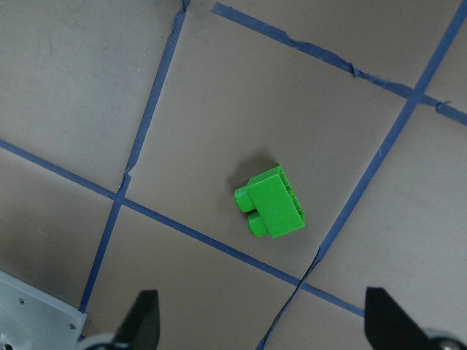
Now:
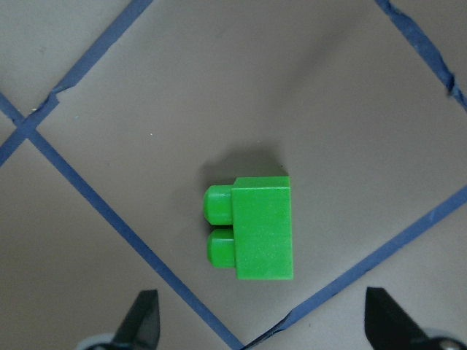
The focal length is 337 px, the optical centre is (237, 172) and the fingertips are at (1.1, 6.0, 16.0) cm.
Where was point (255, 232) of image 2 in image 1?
[270, 207]
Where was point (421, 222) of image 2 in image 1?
[375, 159]
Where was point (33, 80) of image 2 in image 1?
[112, 170]
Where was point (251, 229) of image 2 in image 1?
[267, 206]
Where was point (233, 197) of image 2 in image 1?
[249, 192]
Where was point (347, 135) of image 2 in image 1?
[304, 126]
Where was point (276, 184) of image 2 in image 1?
[270, 174]
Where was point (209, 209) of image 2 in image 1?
[239, 204]
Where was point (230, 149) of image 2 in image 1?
[238, 163]
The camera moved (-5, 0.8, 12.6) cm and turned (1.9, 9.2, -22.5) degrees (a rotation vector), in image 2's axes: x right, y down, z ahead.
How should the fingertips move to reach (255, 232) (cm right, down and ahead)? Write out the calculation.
Match in image 1: (270, 207)
Lens distortion: small
Corrected for the turn = (270, 207) rotated by (-1.9, -9.2, 22.5) degrees = (199, 218)
Disparity in x = 199 - 255 = -56 px
Pixels from centre = 199 - 237 = -38 px
Depth = (focal length × move right - pixels from centre × move ahead) / disparity = (337 × (-5) - (-38) × 12.6) / (-56) = (-1685 - (-478.8)) / (-56) = -1206.2 / (-56) = 21.5 cm
Right of the camera = (x - centre x) × depth / focal length = (255 - 237) × 21.5 / 337 = 1.1 cm
Down from the camera = (y - centre y) × depth / focal length = (232 - 172) × 21.5 / 337 = 3.8 cm
From the fingertips = (right, down, depth) - fingertips = (1.1, 3.8, 21.5) - (1.1, 6.0, 16.0) = (0.0, -2.2, 5.5) cm
Between the fingers? no
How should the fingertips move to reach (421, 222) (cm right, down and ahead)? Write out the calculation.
Match in image 1: (375, 159)
Lens distortion: small
Corrected for the turn = (375, 159) rotated by (-1.9, -9.2, 22.5) degrees = (309, 211)
Disparity in x = 309 - 421 = -112 px
Pixels from centre = 309 - 237 = 72 px
Depth = (focal length × move right - pixels from centre × move ahead) / disparity = (337 × (-5) - 72 × 12.6) / (-112) = (-1685 - 907.2) / (-112) = -2592.2 / (-112) = 23.1 cm
Right of the camera = (x - centre x) × depth / focal length = (421 - 237) × 23.1 / 337 = 12.6 cm
Down from the camera = (y - centre y) × depth / focal length = (222 - 172) × 23.1 / 337 = 3.4 cm
From the fingertips = (right, down, depth) - fingertips = (12.6, 3.4, 23.1) - (1.1, 6.0, 16.0) = (11.5, -2.6, 7.1) cm
Between the fingers? no
